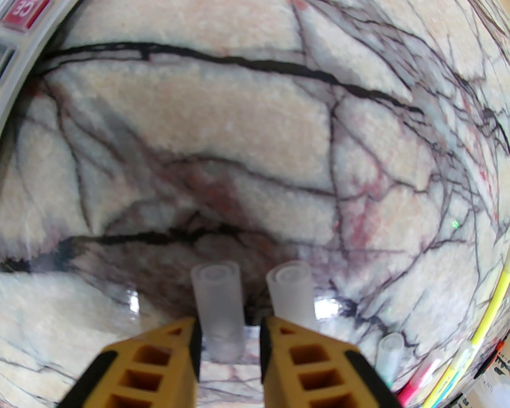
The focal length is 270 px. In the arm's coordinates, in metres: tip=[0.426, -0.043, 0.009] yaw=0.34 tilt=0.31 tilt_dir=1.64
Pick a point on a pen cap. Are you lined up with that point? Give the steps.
Pen cap: pixel (216, 282)
Spot straight below the gripper: (217, 318)
Gap right in the picture ≈ -0.001 m
Gap up in the picture ≈ 0.022 m
Picture right, in the arm's axes = (cos(yaw), sin(yaw)) = (cos(0.34), sin(0.34)) = (0.943, 0.333)
Picture up, in the arm's axes = (-sin(yaw), cos(yaw)) = (-0.333, 0.943)
Move = gap right · picture right + gap up · picture up = -0.001 · (0.943, 0.333) + 0.022 · (-0.333, 0.943) = (-0.008, 0.020) m
Goal = tip + move = (0.426, -0.043) + (-0.008, 0.020) = (0.418, -0.023) m
Distance to move = √((-0.008)² + 0.020²) = 0.022 m
Lined up (within 0.02 m)? 0.022 ≥ 0.02, so no
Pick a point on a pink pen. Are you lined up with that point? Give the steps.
Pink pen: pixel (416, 377)
Spot straight below the gripper: (217, 318)
Gap right in the picture ≈ 0.162 m
Gap up in the picture ≈ -0.109 m
Picture right, in the arm's axes = (cos(yaw), sin(yaw)) = (cos(0.34), sin(0.34)) = (0.943, 0.333)
Picture up, in the arm's axes = (-sin(yaw), cos(yaw)) = (-0.333, 0.943)
Move = gap right · picture right + gap up · picture up = 0.162 · (0.943, 0.333) + (-0.109) · (-0.333, 0.943) = (0.189, -0.049) m
Goal = tip + move = (0.426, -0.043) + (0.189, -0.049) = (0.615, -0.092) m
Distance to move = √(0.189² + (-0.049)²) = 0.195 m
Lined up (within 0.02 m)? 0.195 ≥ 0.02, so no
